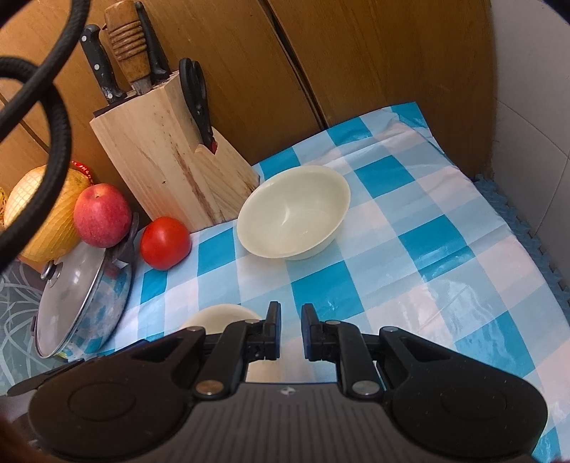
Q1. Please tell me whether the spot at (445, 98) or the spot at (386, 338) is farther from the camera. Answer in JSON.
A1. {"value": "spot at (445, 98)"}

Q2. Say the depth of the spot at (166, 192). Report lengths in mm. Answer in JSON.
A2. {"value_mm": 310}

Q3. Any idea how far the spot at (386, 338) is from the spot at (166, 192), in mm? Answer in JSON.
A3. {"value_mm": 313}

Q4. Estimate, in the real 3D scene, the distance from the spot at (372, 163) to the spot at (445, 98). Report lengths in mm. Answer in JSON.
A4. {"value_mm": 234}

